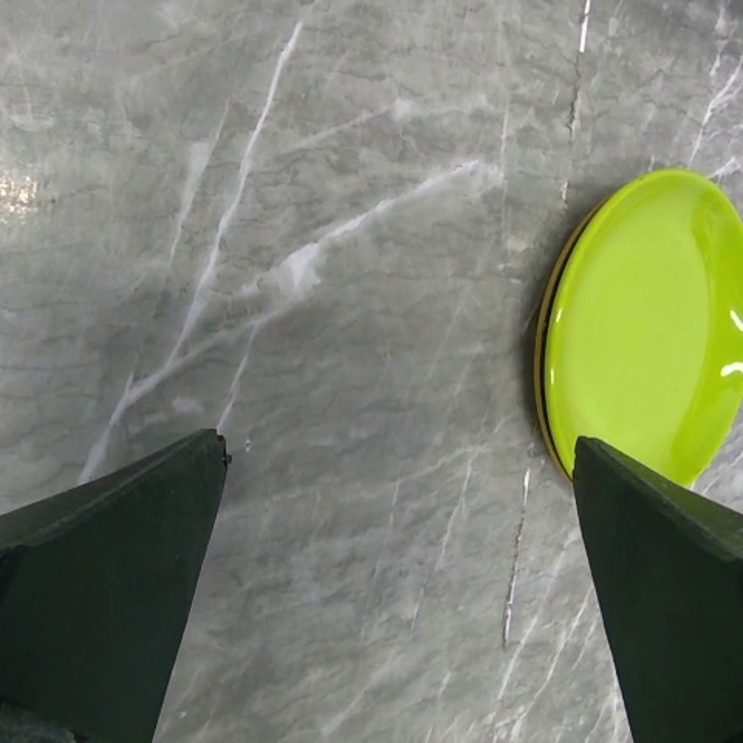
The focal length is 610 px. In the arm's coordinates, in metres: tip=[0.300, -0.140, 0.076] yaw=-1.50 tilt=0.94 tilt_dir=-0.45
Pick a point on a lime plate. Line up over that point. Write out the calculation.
Lime plate: at (646, 324)
Where the gripper would land: (296, 410)
Offset right in the picture ≈ 0.166 m
Offset up in the picture ≈ 0.028 m
Picture right, in the arm's axes = (cos(yaw), sin(yaw)) = (cos(-1.50), sin(-1.50)) = (0.071, -0.997)
Picture up, in the arm's axes = (-sin(yaw), cos(yaw)) = (0.997, 0.071)
Move = offset right × picture right + offset up × picture up = 0.166 × (0.071, -0.997) + 0.028 × (0.997, 0.071) = (0.040, -0.164) m
Target = tip + move = (0.300, -0.140) + (0.040, -0.164) = (0.340, -0.304) m
Length of the move = √(0.040² + (-0.164)²) = 0.169 m
Lined up to begin with (within 0.02 m)? 0.169 ≥ 0.02, so no
